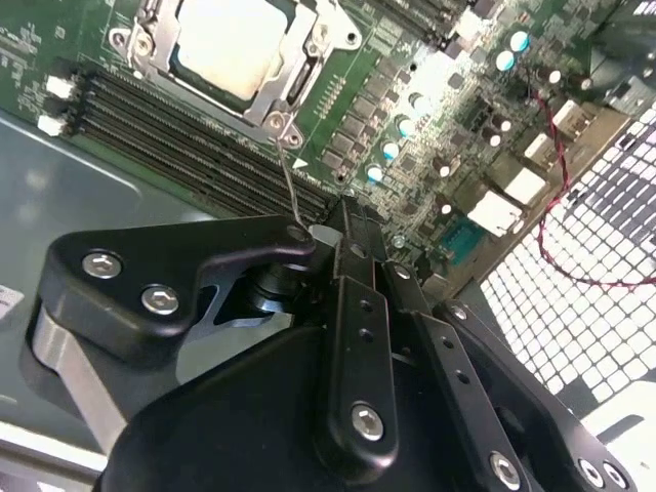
the cover at (302,83)–the cpu at (231,46) distance (cm): 3.6
camera-to-cpu at (231,46) distance (cm): 18.4
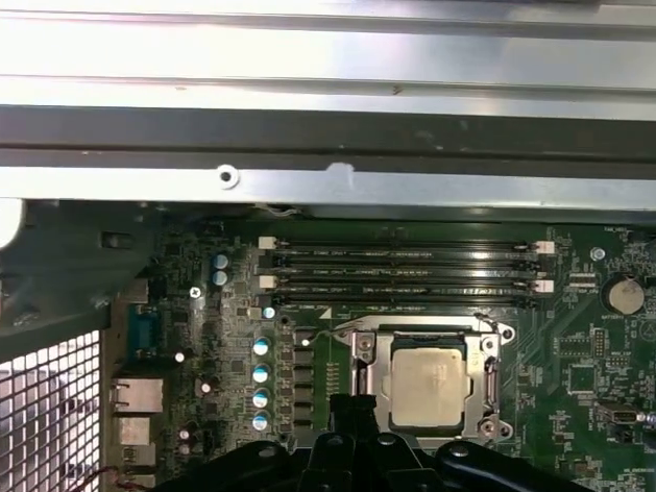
the cpu cover at (424,337)–the case wall at (328,154) distance (cm): 16.9
camera-to-cpu cover at (424,337) distance (cm): 22.8
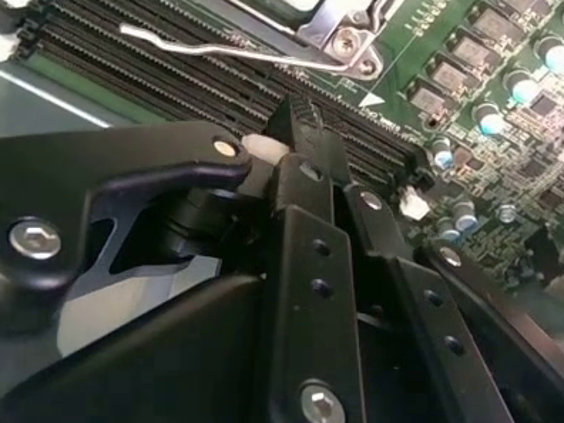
the spot at (123,221)–the thin silver locking lever at (220,49) distance (cm): 10.3
camera-to-spot at (296,108) distance (cm): 14.9
